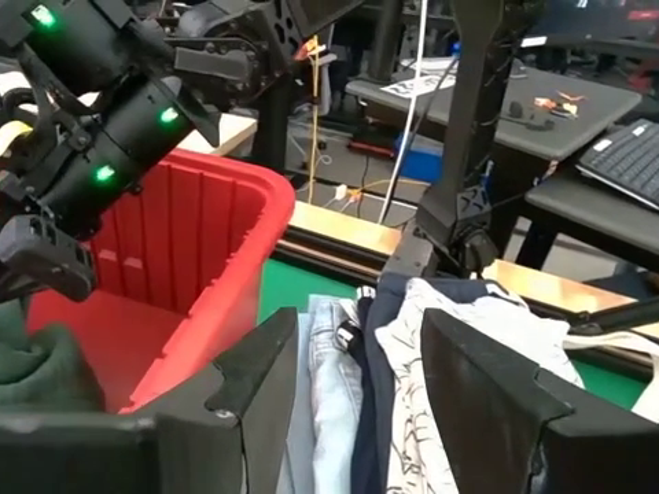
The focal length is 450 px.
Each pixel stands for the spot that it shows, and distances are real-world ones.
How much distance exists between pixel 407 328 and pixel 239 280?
0.203 meters

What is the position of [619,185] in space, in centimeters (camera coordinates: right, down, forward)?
(49.6, -10.4, 77.5)

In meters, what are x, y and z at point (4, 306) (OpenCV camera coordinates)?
(-0.257, 0.047, 0.337)

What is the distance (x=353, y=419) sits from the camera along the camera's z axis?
14.74 inches

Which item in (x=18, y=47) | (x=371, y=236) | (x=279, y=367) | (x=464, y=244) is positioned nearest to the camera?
(x=279, y=367)

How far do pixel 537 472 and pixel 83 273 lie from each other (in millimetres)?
272

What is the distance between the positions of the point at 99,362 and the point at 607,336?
1.849 feet

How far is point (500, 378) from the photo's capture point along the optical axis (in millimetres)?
70

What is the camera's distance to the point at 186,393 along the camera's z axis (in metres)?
0.063

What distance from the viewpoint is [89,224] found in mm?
314

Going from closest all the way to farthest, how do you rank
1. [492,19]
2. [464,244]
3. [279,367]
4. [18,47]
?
[279,367] < [18,47] < [492,19] < [464,244]

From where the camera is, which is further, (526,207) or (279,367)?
(526,207)

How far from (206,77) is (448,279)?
1.071 feet

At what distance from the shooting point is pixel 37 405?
299mm

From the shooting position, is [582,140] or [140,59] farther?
[582,140]

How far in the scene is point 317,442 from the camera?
13.97 inches

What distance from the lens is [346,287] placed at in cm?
61.3

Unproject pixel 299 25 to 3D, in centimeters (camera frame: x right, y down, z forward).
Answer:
(-2.2, -16.1, 32.2)

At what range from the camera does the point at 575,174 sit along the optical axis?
834 mm

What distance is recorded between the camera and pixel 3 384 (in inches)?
11.73

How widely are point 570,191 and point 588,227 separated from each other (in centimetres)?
8.9

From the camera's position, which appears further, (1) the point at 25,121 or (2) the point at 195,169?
(2) the point at 195,169

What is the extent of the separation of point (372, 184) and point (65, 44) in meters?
2.568
